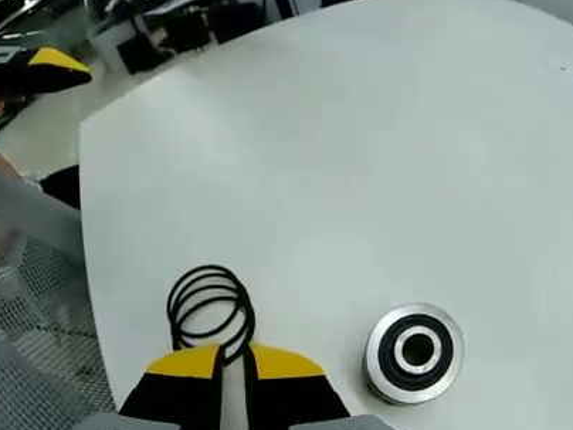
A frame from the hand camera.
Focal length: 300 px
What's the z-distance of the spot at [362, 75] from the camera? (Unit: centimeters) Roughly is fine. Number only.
29

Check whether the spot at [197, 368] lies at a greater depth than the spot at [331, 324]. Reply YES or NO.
NO

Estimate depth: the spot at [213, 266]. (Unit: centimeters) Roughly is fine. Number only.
17

